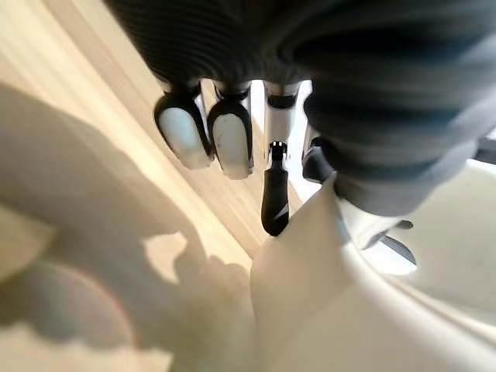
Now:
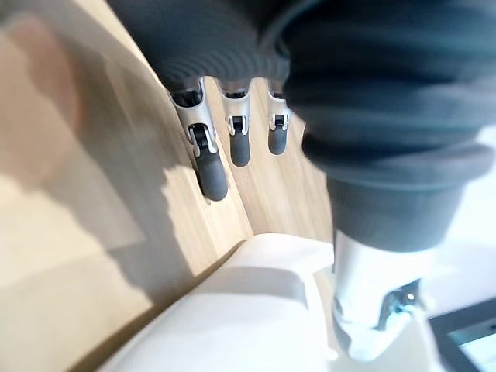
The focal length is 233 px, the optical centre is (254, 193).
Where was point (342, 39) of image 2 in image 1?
on the gripper
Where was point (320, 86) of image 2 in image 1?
on the gripper
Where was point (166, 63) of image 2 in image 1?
on the gripper
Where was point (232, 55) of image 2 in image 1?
on the gripper
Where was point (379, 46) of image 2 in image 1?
on the gripper
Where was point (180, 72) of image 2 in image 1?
on the gripper
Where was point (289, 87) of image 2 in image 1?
on the gripper
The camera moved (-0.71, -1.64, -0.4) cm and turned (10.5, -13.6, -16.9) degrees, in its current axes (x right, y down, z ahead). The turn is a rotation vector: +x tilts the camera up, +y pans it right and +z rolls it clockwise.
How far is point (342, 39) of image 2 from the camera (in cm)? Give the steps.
Same point in image 1: it moves with the camera, so can't triangulate
Estimated depth ≈ 3.4 cm
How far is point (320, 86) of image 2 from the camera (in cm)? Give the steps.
Same point in image 1: it moves with the camera, so can't triangulate
Estimated depth ≈ 3.9 cm
